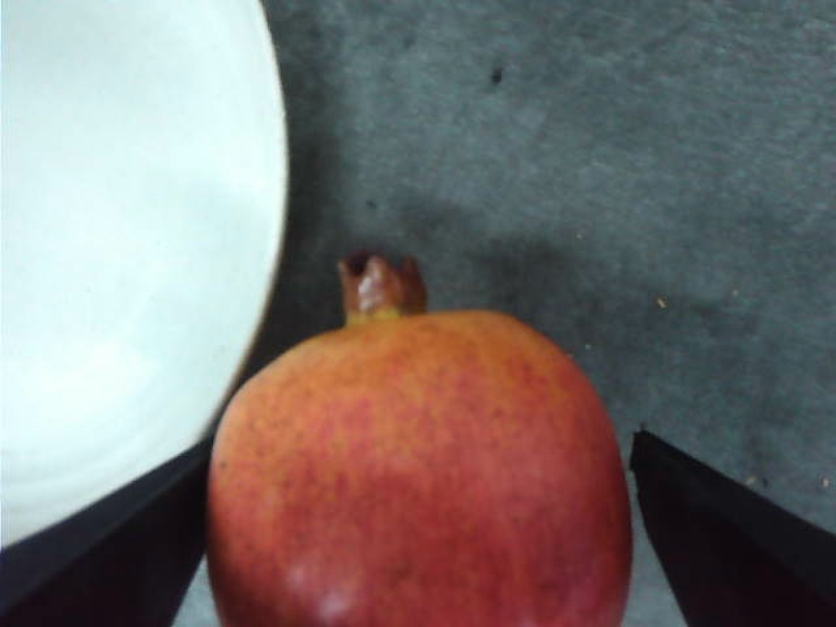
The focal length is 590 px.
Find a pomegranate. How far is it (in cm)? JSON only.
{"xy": [416, 469], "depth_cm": 8.0}
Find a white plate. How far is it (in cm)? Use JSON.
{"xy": [146, 146], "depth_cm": 15.8}
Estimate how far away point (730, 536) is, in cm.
8.8
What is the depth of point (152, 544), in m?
0.092
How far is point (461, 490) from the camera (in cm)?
7.9
